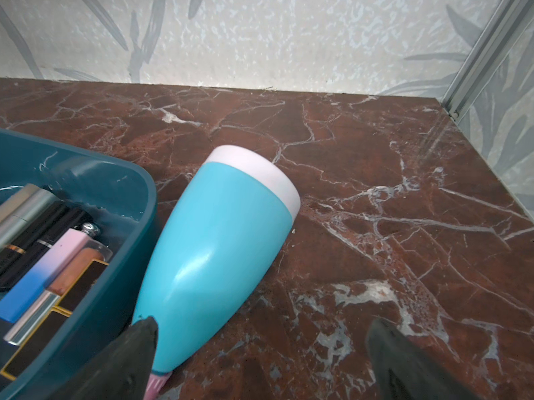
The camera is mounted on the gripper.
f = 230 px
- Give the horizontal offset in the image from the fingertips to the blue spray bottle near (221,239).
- Left: 2.4 centimeters.
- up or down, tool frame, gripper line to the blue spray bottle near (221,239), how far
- Up: 0.9 centimeters.
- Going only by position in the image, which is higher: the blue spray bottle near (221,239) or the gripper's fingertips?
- The blue spray bottle near (221,239).
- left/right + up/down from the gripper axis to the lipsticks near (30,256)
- Left: 19.0 centimeters, then down: 3.3 centimeters.
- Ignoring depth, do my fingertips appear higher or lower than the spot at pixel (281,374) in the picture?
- Higher.
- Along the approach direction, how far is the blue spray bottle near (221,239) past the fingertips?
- 4.8 centimeters.
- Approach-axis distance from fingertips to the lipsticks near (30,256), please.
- 8.2 centimeters.
